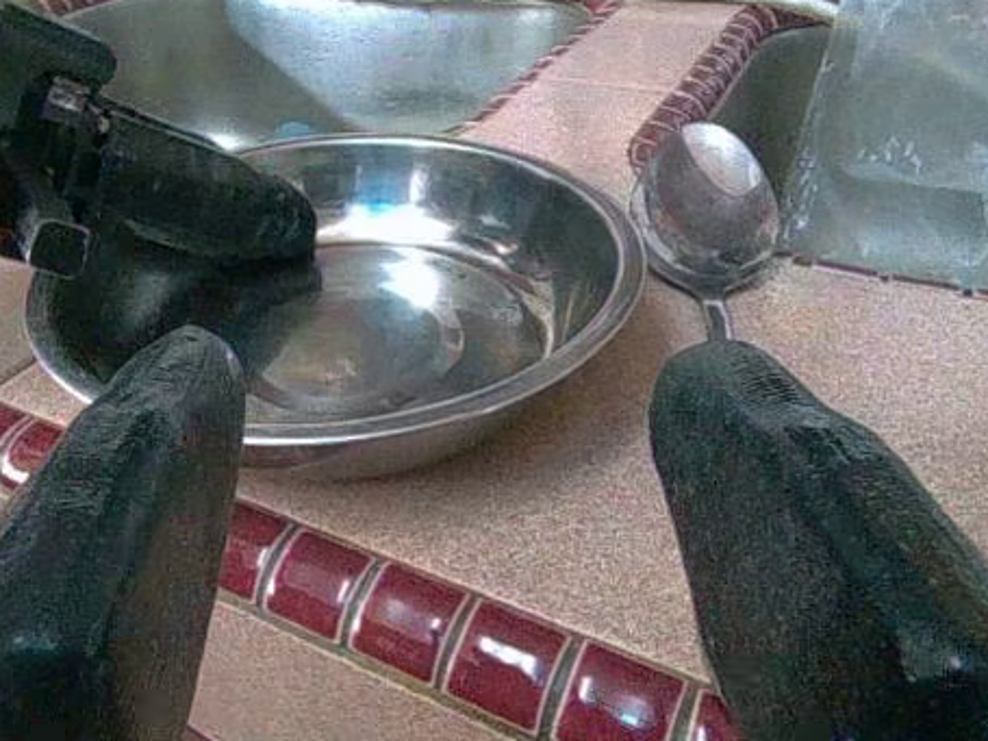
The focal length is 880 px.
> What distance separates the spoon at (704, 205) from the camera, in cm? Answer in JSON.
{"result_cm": 24}
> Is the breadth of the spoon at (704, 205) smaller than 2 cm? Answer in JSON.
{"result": false}
